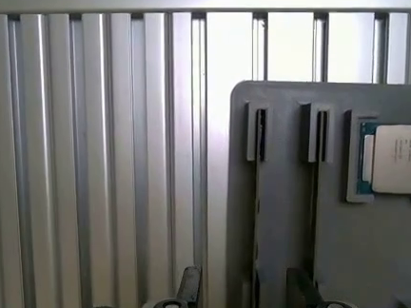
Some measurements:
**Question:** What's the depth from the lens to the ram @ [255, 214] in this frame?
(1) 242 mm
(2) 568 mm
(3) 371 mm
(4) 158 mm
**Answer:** 1

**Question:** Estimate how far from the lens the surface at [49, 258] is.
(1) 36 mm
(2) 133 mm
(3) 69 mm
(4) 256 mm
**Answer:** 4

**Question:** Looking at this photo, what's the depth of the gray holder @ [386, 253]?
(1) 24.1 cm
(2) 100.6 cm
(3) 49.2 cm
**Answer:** 1

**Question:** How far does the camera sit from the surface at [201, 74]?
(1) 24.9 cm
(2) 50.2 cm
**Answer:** 1

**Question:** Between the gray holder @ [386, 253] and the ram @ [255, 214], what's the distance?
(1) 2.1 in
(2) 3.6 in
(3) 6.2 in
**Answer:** 2

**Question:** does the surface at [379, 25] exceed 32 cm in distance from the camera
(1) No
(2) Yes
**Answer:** 1

